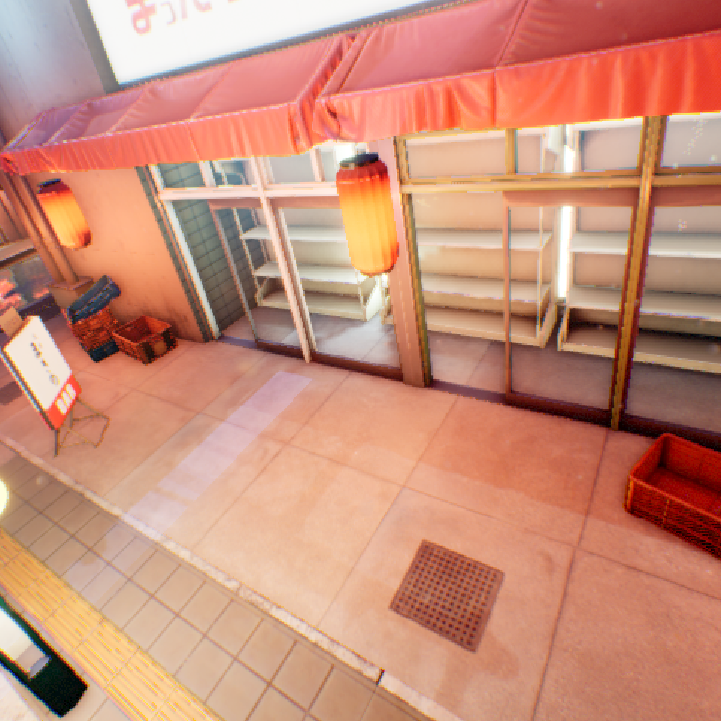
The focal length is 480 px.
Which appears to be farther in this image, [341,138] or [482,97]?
[341,138]

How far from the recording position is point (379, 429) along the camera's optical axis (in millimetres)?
5466

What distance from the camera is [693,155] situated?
4780mm

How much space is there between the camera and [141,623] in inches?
157

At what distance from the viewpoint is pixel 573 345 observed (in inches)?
236

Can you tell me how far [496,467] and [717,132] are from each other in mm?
3742

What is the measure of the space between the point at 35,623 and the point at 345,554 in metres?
2.80

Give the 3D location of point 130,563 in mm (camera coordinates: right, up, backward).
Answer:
(-2196, -1920, -4489)

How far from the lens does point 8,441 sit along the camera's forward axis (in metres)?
6.43

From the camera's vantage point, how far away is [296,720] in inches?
130

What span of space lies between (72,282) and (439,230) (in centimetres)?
663

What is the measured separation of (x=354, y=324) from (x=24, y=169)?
496 cm

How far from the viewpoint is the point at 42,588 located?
4396 millimetres

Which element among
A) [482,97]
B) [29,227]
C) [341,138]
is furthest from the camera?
[29,227]

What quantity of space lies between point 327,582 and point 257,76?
441 cm

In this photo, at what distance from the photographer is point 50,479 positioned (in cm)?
563

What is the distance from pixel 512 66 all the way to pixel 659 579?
3.64m

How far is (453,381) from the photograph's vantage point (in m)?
5.96

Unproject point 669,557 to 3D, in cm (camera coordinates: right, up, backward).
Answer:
(229, -146, -385)

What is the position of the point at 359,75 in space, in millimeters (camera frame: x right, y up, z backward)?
(-19, 2077, -3375)

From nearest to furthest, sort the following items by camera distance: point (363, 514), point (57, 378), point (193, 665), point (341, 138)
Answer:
point (341, 138)
point (193, 665)
point (363, 514)
point (57, 378)

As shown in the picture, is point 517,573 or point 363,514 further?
point 363,514

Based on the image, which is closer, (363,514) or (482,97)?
(482,97)
